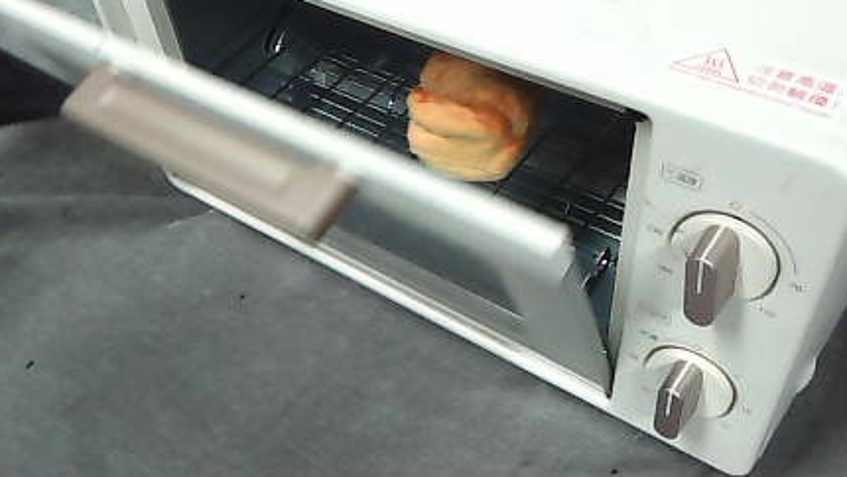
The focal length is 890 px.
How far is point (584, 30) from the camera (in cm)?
30.1
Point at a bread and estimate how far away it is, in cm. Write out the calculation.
Position in the image: (473, 115)
Edges: (408, 101), (526, 140)
Span in the image = sqrt((526 - 408)^2 + (140 - 101)^2) = 124 px
Physical span ≈ 5.6 cm
Distance = focal length * physical span / span in the image = 890 * 5.6 / 124 = 40.2 cm
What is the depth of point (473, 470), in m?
0.43
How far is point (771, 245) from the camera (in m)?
0.28
